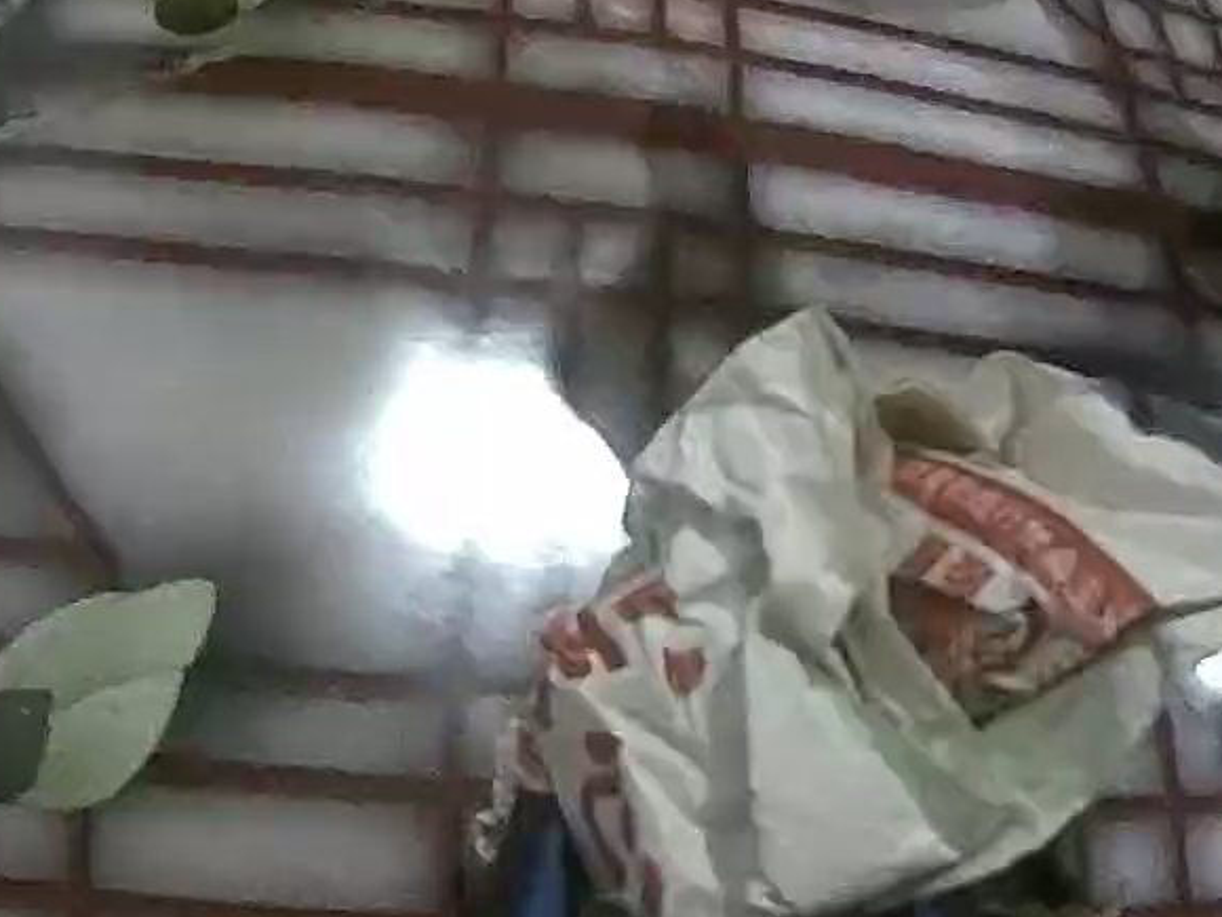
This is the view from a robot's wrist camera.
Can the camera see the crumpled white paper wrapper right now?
yes
